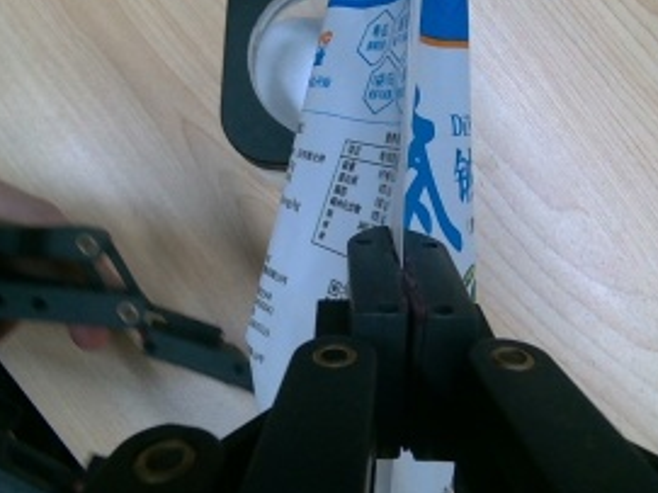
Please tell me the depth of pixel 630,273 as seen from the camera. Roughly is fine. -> about 0.25 metres
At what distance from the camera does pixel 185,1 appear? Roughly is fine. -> about 0.26 metres
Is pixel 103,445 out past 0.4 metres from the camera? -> no
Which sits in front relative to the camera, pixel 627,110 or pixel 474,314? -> pixel 474,314
